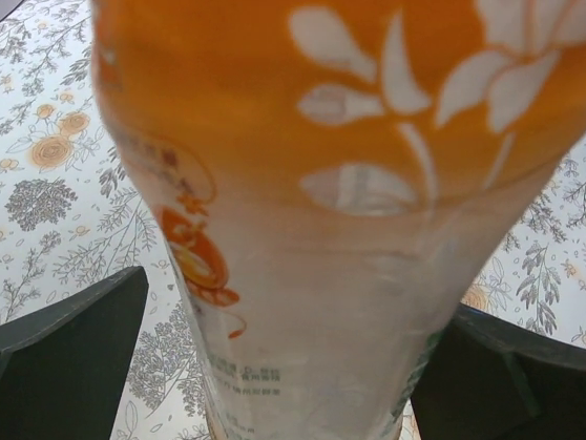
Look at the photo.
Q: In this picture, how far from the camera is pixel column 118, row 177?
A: 39 centimeters
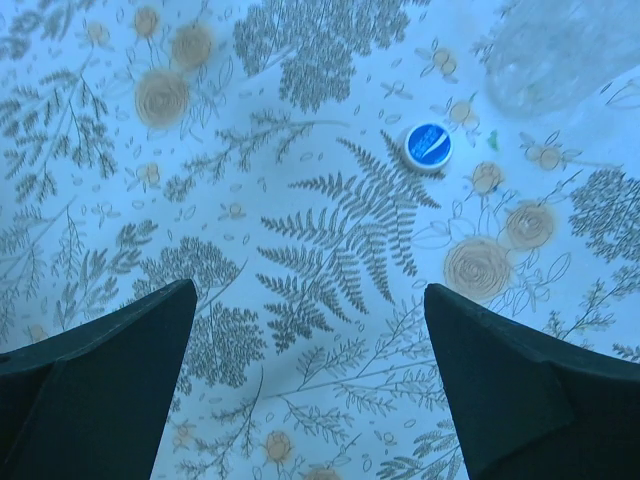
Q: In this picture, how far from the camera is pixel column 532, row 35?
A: 24 centimeters
